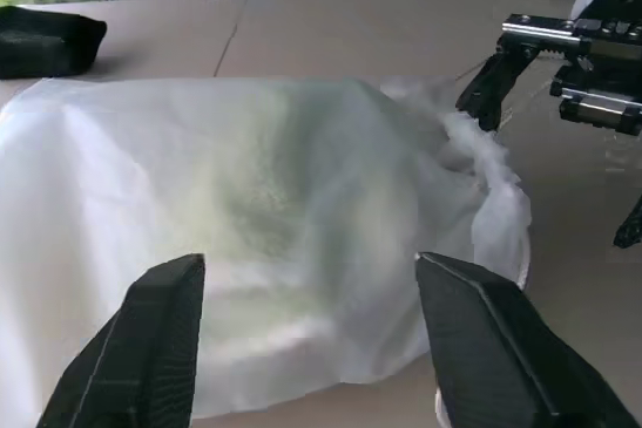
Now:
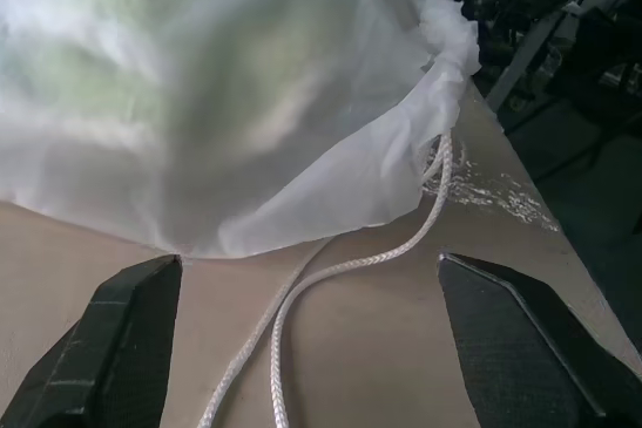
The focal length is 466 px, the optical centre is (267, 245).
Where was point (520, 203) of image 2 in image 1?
out of view
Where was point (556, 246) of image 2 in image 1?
out of view
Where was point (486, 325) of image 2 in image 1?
on the gripper
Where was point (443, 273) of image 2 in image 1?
on the gripper
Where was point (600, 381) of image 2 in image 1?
on the gripper
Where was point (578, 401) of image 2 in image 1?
on the gripper
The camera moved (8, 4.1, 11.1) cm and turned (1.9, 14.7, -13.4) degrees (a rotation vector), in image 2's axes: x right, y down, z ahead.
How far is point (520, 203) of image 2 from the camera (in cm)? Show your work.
Match in image 1: out of view, so can't triangulate
Estimated depth ≈ 26.0 cm
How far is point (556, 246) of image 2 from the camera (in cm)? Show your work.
Match in image 1: out of view, so can't triangulate
Estimated depth ≈ 23.8 cm
